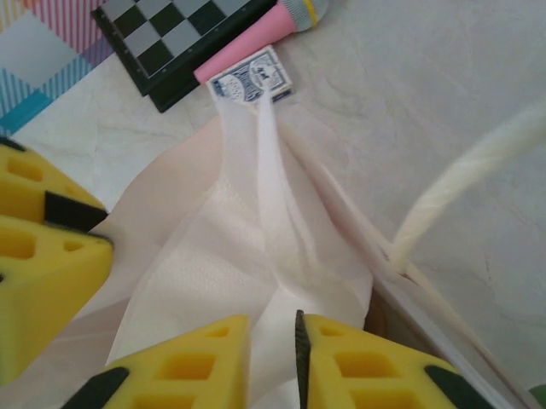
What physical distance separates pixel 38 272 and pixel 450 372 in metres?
0.090

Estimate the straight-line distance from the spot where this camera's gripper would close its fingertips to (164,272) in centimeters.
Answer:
4.8

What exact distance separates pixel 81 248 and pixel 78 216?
2.4cm

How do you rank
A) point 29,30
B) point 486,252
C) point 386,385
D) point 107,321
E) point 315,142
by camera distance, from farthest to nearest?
point 29,30, point 315,142, point 486,252, point 107,321, point 386,385

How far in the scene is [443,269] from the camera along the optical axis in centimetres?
31.0

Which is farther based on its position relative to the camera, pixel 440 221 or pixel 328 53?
pixel 328 53

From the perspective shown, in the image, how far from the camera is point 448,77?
35.7 cm

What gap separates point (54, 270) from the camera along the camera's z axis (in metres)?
0.082

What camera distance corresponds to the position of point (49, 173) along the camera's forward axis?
0.113 metres

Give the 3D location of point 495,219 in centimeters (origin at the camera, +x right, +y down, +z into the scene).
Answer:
(21.2, 1.3, 31.1)

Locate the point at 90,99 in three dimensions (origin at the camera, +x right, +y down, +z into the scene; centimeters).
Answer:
(-25.4, -15.2, 47.4)

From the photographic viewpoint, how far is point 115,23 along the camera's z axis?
0.443 m

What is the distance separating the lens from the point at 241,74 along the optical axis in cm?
39.8

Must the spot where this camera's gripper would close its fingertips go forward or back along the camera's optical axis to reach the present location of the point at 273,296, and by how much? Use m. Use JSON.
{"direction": "forward", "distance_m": 0.040}

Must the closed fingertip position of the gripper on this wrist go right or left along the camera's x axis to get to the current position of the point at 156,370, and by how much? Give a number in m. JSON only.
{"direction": "left", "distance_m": 0.023}

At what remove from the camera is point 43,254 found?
0.274 feet

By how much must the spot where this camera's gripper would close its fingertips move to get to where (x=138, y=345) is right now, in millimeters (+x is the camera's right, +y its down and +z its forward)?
(-49, 16, 30)

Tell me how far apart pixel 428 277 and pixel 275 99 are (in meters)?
0.252

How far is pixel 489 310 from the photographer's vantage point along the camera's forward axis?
29.3cm

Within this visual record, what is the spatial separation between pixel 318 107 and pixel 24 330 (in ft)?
1.170

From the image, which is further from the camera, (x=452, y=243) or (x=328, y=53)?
(x=328, y=53)

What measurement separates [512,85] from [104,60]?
0.541 m

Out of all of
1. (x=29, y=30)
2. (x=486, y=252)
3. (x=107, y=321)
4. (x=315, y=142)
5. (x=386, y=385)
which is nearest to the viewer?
(x=386, y=385)

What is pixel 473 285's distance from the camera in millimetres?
301

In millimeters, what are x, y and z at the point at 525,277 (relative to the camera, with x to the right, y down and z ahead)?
(227, 63, 293)

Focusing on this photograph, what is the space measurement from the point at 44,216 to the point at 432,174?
0.331 m
